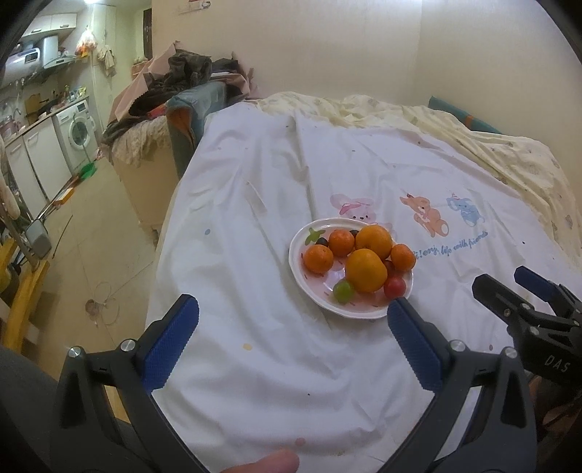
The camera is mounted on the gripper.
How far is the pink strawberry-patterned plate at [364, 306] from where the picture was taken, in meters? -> 0.290 meters.
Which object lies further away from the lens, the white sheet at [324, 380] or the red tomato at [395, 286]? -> The red tomato.
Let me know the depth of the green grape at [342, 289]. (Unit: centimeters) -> 28.5 centimeters.
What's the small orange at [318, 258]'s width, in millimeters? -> 43 millimeters.
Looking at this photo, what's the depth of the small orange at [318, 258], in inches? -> 12.3 inches.
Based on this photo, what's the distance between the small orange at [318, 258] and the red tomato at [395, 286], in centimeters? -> 11.6 centimeters.
